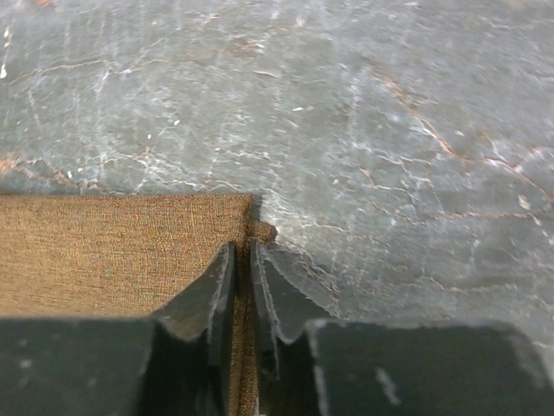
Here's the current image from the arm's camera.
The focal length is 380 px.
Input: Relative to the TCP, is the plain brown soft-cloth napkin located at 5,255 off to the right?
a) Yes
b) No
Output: b
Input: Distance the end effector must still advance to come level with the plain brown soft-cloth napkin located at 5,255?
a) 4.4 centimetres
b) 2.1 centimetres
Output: b
